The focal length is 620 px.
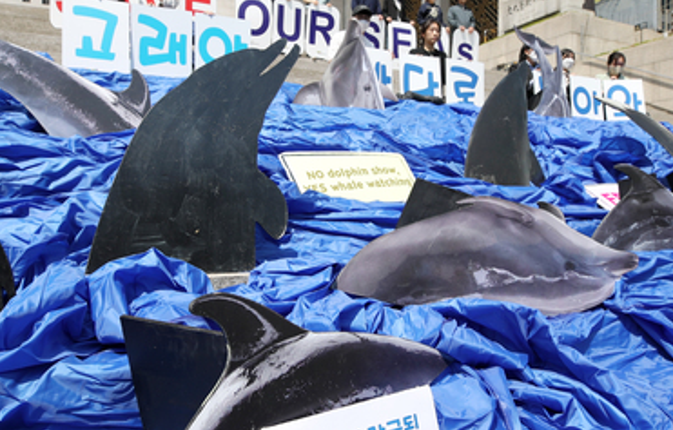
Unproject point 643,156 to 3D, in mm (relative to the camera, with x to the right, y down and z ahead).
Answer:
(2690, -508, 5578)

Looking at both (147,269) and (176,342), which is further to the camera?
(147,269)

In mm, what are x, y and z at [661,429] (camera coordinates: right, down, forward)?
(926, 614, 1802)

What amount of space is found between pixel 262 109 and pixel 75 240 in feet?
3.22

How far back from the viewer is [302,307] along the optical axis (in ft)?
7.19

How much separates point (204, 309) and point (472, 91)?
23.6 feet

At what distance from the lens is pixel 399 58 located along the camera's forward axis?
761cm

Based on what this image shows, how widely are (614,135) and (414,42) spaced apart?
11.5 ft

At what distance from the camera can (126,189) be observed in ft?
7.64

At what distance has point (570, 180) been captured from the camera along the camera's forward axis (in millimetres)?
4691

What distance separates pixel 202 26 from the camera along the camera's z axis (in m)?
6.57

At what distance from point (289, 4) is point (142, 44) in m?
2.47

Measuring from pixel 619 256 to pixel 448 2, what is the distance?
22653 millimetres

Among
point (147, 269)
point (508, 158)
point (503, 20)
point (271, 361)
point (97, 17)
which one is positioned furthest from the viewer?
point (503, 20)

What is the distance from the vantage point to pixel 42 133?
4025mm

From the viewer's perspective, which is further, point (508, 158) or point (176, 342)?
point (508, 158)

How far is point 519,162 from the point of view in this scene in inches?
173

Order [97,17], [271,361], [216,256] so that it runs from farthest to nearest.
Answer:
[97,17] > [216,256] > [271,361]

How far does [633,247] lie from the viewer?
11.1 feet

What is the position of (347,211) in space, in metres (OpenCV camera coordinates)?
(0.06, -0.02, 3.56)

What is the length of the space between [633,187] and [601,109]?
5.55m

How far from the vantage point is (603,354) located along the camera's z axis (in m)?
2.37

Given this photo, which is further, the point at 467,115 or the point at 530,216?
the point at 467,115
